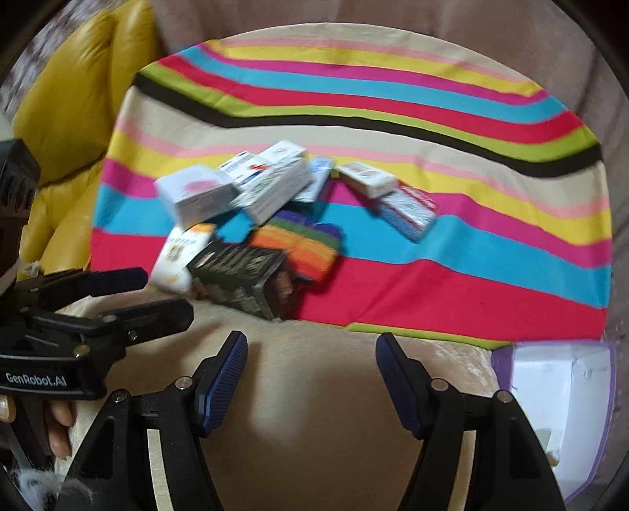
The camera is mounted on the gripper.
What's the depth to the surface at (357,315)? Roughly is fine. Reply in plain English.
As far as I can tell, the surface at (357,315) is 19 cm from the camera.

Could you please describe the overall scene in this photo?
Several small boxes and a knitted striped item are piled on a brightly striped cloth, which lies on a beige, cushioned surface. Black gripper jaws reach in from the bottom, with another black device at the left. A white container with purple edges sits at the lower right, and something yellow and cushioned is at the upper left.

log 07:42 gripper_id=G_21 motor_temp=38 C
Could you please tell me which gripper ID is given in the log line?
The gripper ID in the log line is G_21.

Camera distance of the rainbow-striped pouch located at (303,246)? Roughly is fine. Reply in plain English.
Measured from the camera, the rainbow-striped pouch located at (303,246) is 19 cm away.

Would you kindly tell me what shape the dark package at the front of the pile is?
It is a rectangular box.

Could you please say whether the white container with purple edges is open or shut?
It is open, with its inside visible.

